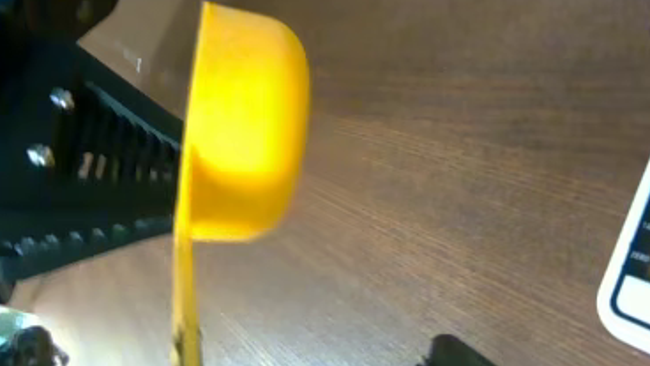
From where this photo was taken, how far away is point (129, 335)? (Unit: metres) 0.51 metres.
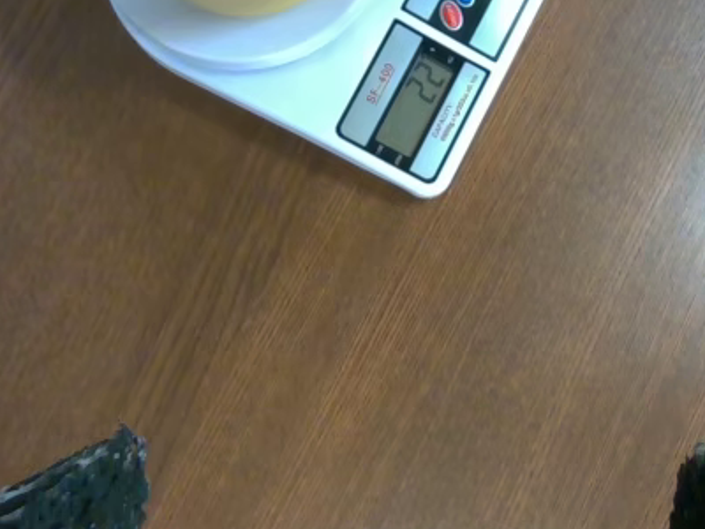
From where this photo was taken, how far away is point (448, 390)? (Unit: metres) 0.29 metres.
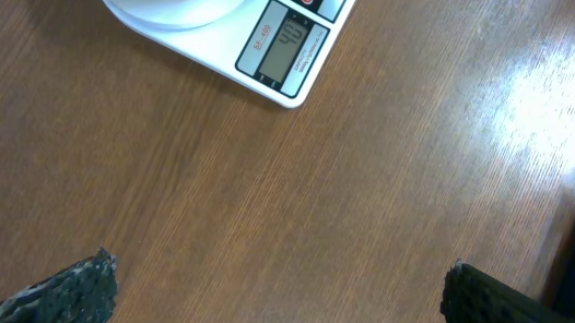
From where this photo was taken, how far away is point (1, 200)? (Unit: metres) 0.29 metres.
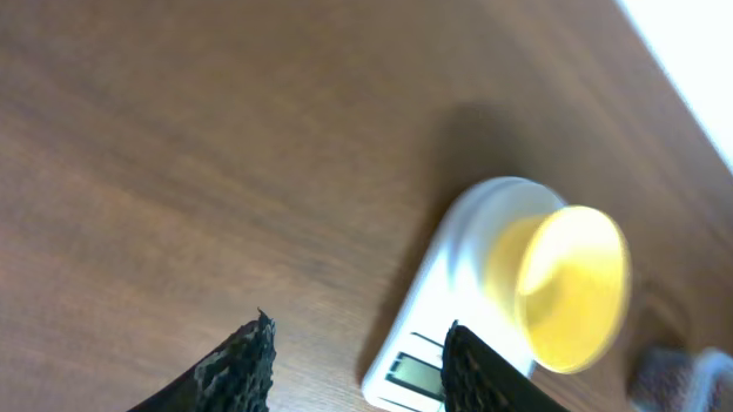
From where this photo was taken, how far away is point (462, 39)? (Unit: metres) 0.32 metres.
